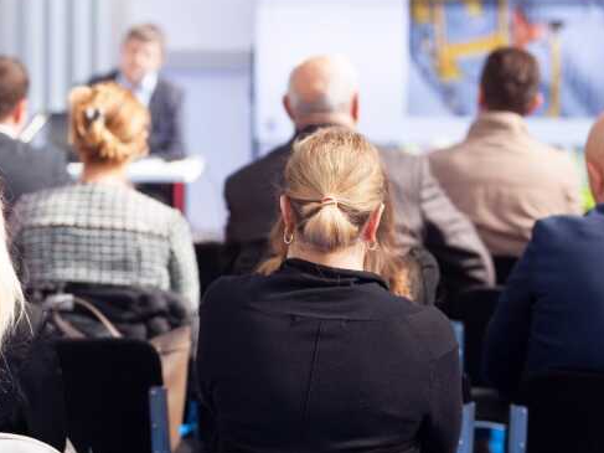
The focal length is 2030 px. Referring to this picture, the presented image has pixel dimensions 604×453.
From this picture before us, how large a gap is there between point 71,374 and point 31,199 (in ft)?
2.94

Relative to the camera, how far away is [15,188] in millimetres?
6020

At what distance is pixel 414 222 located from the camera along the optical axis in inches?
218

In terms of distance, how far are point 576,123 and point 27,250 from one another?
21.8 feet

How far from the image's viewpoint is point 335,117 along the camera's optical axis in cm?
553

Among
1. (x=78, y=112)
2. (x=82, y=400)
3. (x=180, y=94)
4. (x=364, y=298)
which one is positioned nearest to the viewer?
(x=364, y=298)

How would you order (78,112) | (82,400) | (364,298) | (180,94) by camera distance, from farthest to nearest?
(180,94) > (78,112) > (82,400) > (364,298)

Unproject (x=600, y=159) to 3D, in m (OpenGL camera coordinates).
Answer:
(0.69, 0.16, -4.69)

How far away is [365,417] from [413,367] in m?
0.12

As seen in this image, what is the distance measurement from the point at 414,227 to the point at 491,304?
0.30 m

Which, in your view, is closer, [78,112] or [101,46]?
[78,112]

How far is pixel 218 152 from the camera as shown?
42.5 feet

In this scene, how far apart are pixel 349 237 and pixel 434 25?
805 cm

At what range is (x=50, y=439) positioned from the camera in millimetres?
3412

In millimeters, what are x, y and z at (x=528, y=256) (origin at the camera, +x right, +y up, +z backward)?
(498, -65, -4448)

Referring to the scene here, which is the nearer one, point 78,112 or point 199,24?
point 78,112

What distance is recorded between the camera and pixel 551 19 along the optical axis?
1145 centimetres

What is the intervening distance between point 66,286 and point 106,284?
101 millimetres

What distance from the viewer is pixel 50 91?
12824 millimetres

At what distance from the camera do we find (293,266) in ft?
11.4

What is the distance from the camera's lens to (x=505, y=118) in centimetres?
674

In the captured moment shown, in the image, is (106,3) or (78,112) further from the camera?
(106,3)

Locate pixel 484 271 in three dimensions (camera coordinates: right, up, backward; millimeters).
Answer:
(526, -129, -5856)
